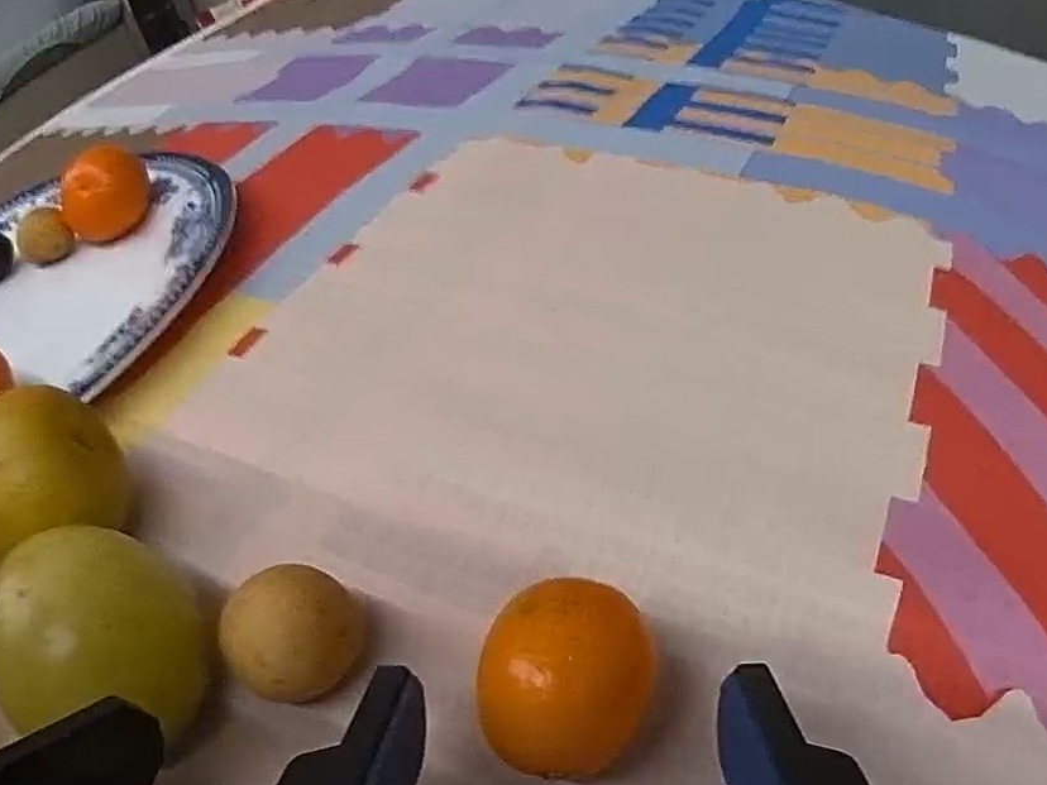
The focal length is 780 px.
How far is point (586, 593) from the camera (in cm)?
12.8
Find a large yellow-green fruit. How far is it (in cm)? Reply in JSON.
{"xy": [85, 611], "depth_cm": 11.4}
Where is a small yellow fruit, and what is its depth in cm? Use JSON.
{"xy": [288, 633], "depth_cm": 13.1}
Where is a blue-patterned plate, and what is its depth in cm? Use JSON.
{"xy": [70, 326], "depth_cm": 23.5}
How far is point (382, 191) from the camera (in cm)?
27.5
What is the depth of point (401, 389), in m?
0.202
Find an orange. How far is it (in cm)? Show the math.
Pixel: (569, 663)
Endpoints: (551, 775), (579, 579)
Apparent size = sqrt((579 - 551)^2 + (775 - 579)^2) = 198 px
Actual size: about 3.3 cm
Depth = focal length * actual size / apparent size = 780 * 3.3 / 198 = 13.0 cm
